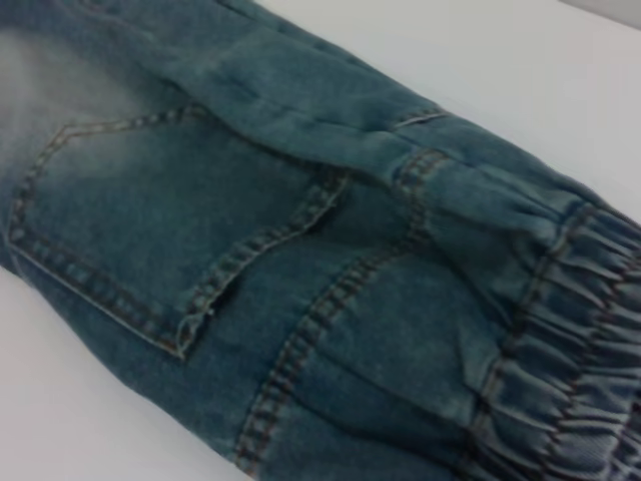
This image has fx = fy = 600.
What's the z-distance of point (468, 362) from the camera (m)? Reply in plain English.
Somewhere near 0.201 m.
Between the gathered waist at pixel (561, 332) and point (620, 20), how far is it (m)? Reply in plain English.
~0.198 m
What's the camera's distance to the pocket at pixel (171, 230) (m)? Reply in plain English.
About 0.252 m from the camera.
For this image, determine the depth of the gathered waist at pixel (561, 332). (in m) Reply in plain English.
Somewhere near 0.198 m.
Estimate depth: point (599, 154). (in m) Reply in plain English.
That's 0.278 m.
